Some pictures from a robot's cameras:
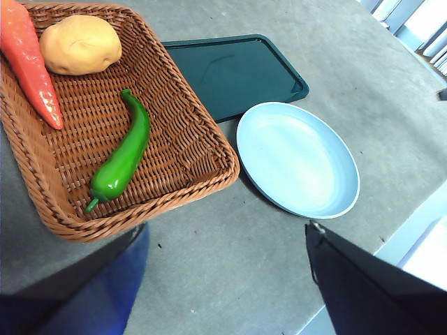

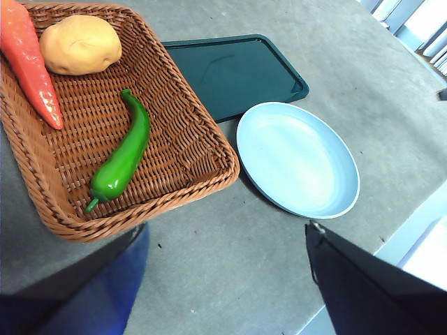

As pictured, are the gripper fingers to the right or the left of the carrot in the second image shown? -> right
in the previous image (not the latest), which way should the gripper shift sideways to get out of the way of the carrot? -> right
